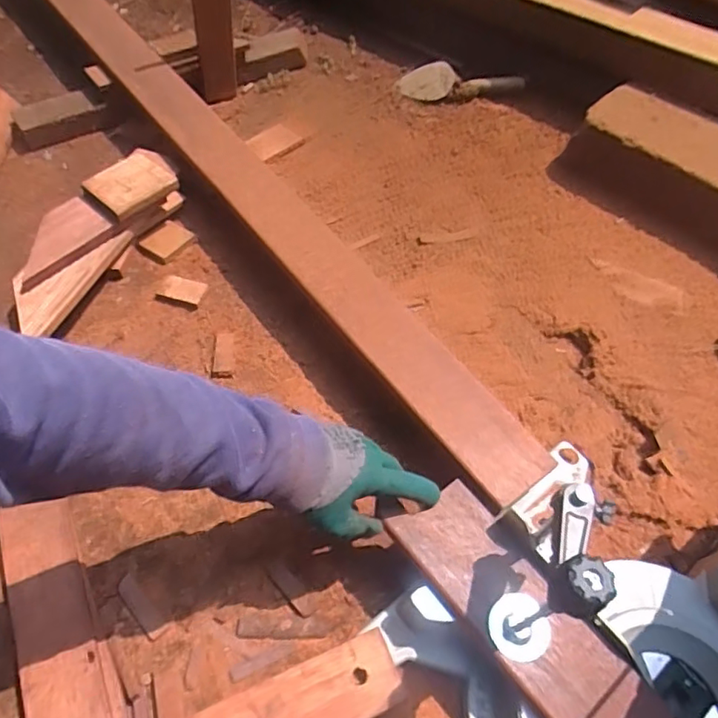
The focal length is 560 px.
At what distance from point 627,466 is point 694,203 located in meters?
0.488

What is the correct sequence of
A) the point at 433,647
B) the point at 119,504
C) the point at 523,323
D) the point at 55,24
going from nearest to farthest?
1. the point at 433,647
2. the point at 119,504
3. the point at 523,323
4. the point at 55,24

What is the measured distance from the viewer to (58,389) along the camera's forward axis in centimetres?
30.1

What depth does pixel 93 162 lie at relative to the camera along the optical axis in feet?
3.118

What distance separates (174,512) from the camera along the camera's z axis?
0.618 meters

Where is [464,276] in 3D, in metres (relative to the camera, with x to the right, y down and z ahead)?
(0.159, -0.124, 0.843)

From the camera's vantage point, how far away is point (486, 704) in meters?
0.508

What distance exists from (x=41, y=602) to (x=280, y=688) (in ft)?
0.819

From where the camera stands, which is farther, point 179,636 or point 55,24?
point 55,24

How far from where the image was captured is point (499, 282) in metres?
0.844

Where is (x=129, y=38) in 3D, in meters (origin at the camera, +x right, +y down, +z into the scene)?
(-0.411, -0.573, 1.003)

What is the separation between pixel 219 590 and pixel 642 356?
623 millimetres

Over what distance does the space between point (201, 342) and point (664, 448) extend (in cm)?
60.1

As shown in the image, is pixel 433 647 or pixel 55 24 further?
pixel 55 24

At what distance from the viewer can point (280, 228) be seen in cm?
76.4

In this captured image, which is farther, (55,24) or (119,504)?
(55,24)

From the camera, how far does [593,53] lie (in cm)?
102.6

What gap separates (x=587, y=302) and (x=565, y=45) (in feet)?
1.814

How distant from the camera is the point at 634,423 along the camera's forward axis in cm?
71.1

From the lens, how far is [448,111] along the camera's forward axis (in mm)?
1103

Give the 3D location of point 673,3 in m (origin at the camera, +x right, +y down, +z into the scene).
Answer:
(0.587, -0.663, 1.045)

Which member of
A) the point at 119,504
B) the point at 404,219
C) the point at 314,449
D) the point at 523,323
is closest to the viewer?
the point at 314,449

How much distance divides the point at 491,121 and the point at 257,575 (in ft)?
3.023
